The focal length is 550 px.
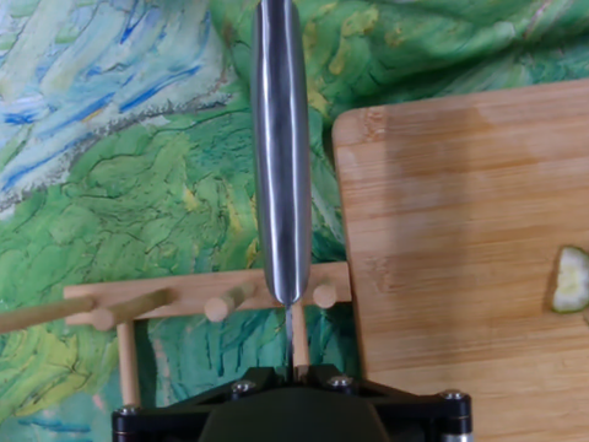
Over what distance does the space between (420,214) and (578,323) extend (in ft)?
0.326

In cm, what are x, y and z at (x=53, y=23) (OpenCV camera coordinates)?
(-13.9, -11.4, 32.3)

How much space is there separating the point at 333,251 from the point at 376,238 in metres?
0.027

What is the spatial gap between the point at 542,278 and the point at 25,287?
0.287 m

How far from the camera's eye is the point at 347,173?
0.298 m

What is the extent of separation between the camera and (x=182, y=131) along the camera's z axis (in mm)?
316

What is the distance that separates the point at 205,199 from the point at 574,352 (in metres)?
0.214

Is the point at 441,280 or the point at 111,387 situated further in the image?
the point at 111,387

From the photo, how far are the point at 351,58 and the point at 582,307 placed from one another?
177 mm

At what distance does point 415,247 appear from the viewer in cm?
29.5

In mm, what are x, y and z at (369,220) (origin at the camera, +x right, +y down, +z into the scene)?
(40, 0, 297)

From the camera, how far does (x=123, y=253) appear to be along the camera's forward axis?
12.53 inches

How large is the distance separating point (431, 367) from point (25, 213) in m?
0.244

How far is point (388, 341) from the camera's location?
0.294 m

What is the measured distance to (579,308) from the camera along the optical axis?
28.7cm

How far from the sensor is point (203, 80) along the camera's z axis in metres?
0.317

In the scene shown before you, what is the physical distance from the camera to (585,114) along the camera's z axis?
0.292 m

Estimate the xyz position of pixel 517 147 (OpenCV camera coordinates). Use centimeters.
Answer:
(11.8, -3.8, 29.4)

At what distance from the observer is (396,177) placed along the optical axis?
29.7cm

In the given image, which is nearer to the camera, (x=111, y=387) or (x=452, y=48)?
(x=452, y=48)
